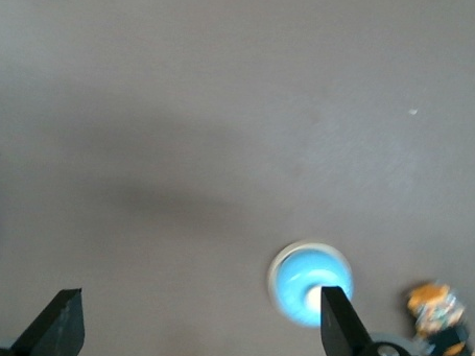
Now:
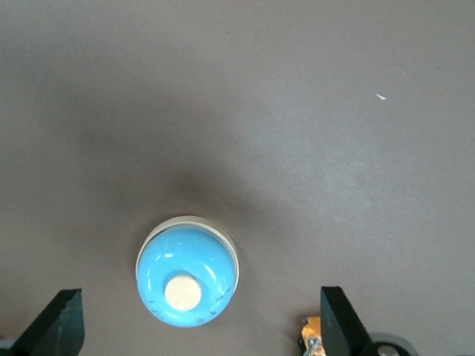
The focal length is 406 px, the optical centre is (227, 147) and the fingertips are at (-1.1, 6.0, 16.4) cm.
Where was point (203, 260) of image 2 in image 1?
[324, 272]
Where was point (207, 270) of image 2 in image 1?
[330, 278]
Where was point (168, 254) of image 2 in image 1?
[298, 274]
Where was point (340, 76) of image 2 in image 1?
[378, 105]
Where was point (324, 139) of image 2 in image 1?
[380, 155]
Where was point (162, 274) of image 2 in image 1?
[298, 290]
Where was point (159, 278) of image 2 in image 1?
[297, 293]
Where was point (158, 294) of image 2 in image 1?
[299, 306]
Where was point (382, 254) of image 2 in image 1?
[450, 227]
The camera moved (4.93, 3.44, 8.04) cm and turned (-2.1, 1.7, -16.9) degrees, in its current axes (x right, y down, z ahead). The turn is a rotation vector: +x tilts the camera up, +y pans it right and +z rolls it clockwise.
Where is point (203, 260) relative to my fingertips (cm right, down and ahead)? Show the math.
Match in image 1: (324, 272)
Lens distortion: small
Without the rotation = (324, 272) rotated by (2.1, -1.7, 16.9) degrees = (273, 276)
Shift in x = 273 - 203 = 70 px
Pixels from centre = 273 - 227 = 46 px
Depth = (focal length * move right - pixels from centre * move ahead) / shift = (406 * 4.93 - 46 * 8.04) / 70 = (2001.58 - 369.84) / 70 = 1631.74 / 70 = 23.3 cm
Right of the camera = (x - centre x) * depth / focal length = (203 - 227) * 23.3 / 406 = -1.4 cm
Down from the camera = (y - centre y) * depth / focal length = (260 - 147) * 23.3 / 406 = 6.5 cm
From the fingertips = (right, down, depth) - fingertips = (-1.4, 6.5, 23.3) - (-1.1, 6.0, 16.4) = (-0.3, 0.5, 6.9) cm
Would the fingertips close on that exact spot? no
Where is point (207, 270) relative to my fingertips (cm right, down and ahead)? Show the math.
Match in image 1: (330, 278)
Lens distortion: small
Without the rotation = (330, 278) rotated by (2.1, -1.7, 16.9) degrees = (277, 283)
Shift in x = 277 - 207 = 70 px
Pixels from centre = 277 - 227 = 50 px
Depth = (focal length * move right - pixels from centre * move ahead) / shift = (406 * 4.93 - 50 * 8.04) / 70 = (2001.58 - 402) / 70 = 1599.58 / 70 = 22.9 cm
Right of the camera = (x - centre x) * depth / focal length = (207 - 227) * 22.9 / 406 = -1.1 cm
Down from the camera = (y - centre y) * depth / focal length = (270 - 147) * 22.9 / 406 = 6.9 cm
From the fingertips = (right, down, depth) - fingertips = (-1.1, 6.9, 22.9) - (-1.1, 6.0, 16.4) = (0.0, 0.9, 6.5) cm
Would the fingertips close on that exact spot? no
